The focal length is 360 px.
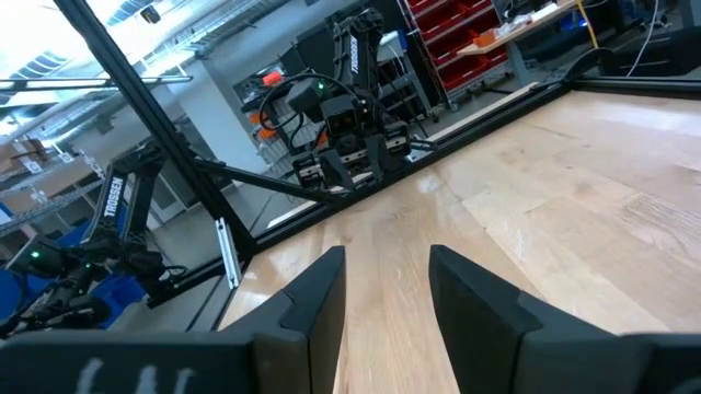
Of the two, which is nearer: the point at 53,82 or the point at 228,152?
the point at 53,82

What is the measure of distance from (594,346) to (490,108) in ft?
2.561

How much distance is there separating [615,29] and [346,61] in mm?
3136

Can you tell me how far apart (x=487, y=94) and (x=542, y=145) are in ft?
11.124

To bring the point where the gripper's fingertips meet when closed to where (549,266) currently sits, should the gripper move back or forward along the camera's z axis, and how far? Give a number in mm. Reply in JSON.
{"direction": "forward", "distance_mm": 201}

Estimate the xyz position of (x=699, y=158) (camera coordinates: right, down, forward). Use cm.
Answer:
(32.9, -3.7, 33.1)

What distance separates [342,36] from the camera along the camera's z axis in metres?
0.702

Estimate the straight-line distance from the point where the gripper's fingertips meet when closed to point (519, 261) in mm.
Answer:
275

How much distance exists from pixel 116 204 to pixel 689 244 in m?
0.894

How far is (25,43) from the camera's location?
3326 mm

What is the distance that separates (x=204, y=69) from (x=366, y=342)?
5366mm

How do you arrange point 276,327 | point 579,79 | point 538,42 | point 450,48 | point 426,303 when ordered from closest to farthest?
1. point 276,327
2. point 426,303
3. point 579,79
4. point 538,42
5. point 450,48

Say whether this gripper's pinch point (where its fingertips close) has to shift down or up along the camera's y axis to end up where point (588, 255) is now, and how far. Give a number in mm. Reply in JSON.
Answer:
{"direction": "down", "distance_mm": 31}

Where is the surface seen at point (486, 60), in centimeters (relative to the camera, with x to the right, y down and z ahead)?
(136.3, -137.4, 352.6)

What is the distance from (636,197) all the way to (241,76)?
206.88 inches

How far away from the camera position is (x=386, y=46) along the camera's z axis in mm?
3449

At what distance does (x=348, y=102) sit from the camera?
0.509 metres

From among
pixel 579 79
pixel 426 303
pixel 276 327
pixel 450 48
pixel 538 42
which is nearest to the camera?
pixel 276 327

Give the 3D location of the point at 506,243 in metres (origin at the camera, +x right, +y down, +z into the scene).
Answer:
(0.162, 0.048, 0.367)

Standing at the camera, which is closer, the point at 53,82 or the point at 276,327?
the point at 276,327

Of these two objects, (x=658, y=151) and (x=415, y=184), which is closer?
(x=658, y=151)

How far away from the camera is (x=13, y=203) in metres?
3.331

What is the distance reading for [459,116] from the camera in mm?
3386

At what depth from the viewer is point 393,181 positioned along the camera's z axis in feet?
2.284

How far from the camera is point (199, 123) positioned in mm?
5057

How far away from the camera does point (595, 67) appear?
0.617 metres

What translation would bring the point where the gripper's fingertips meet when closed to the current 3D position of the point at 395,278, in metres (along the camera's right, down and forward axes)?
(0.042, 0.077, 0.305)
